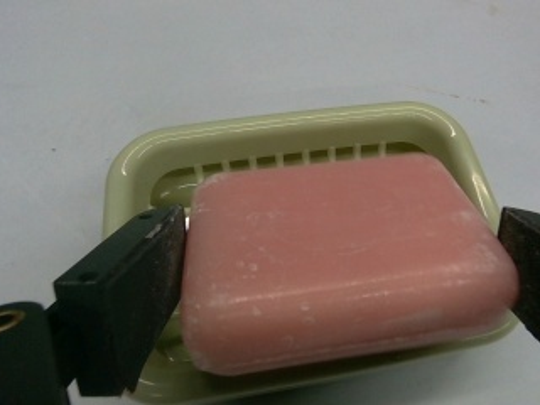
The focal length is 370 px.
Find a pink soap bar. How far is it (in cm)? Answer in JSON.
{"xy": [350, 264], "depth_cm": 7.1}
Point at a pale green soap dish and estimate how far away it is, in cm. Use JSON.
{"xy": [176, 156], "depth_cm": 12.5}
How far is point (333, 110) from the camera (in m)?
0.130
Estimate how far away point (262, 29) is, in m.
0.192
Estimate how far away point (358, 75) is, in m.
0.181
